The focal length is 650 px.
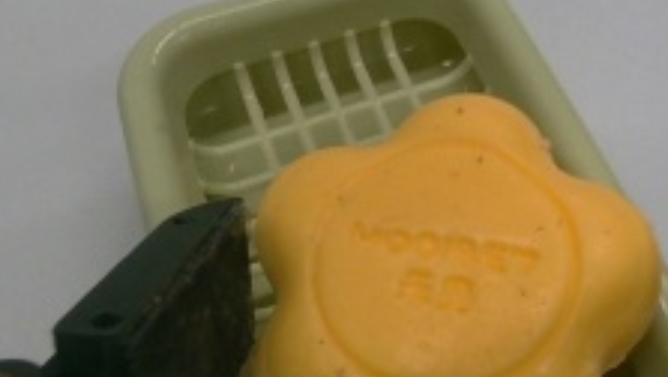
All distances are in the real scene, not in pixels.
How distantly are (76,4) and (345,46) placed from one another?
8.3cm

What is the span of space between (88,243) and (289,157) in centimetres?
5.2

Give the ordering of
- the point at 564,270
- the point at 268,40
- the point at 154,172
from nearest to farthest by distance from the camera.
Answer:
the point at 564,270 < the point at 154,172 < the point at 268,40

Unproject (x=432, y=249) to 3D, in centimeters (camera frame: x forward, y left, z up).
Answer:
(8.1, -1.3, -0.8)

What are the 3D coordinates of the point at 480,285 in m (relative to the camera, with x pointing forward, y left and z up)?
(0.078, -0.018, -0.012)

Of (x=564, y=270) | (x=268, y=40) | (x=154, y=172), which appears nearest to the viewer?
(x=564, y=270)

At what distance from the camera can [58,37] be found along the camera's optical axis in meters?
0.185

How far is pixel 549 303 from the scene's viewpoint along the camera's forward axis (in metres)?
0.076

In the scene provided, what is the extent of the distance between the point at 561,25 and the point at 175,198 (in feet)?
0.381

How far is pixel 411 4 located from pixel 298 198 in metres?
0.079

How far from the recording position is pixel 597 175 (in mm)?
120

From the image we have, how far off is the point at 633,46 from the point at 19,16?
0.169 metres

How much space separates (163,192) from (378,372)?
0.059 meters

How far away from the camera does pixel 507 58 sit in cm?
13.6

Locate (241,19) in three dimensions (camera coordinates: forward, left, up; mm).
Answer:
(144, 19, 36)

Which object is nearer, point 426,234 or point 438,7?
point 426,234

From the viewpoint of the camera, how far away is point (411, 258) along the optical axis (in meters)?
0.081

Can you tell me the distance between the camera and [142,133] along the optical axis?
0.433 feet

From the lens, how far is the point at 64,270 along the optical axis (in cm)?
15.4

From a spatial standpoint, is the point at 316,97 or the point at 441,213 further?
the point at 316,97

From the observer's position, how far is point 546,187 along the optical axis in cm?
8.3

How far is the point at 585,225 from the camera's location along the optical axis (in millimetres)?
79

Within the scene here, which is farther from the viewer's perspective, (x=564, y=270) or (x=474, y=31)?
(x=474, y=31)
